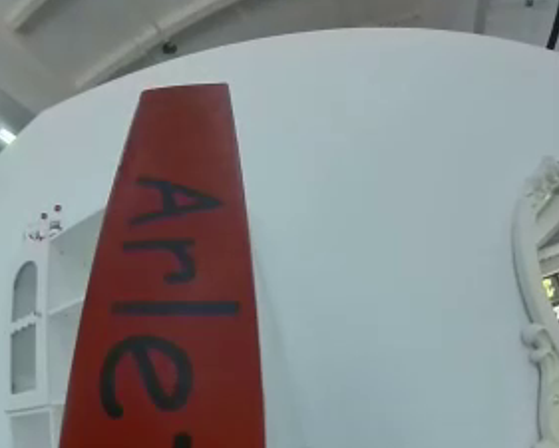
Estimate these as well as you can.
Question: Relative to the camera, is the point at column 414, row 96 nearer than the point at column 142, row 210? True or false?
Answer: false

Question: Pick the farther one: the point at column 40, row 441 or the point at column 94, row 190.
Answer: the point at column 94, row 190

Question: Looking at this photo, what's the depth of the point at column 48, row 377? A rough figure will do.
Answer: 0.7 metres

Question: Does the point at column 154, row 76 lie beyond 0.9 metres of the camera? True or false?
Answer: true

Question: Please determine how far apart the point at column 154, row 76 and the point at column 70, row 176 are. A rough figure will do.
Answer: 0.8 metres

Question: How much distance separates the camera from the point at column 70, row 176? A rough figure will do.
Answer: 1.5 metres

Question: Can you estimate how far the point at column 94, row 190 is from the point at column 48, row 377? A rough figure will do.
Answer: 1.0 metres

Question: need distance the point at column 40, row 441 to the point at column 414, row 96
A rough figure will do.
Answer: 2.0 metres

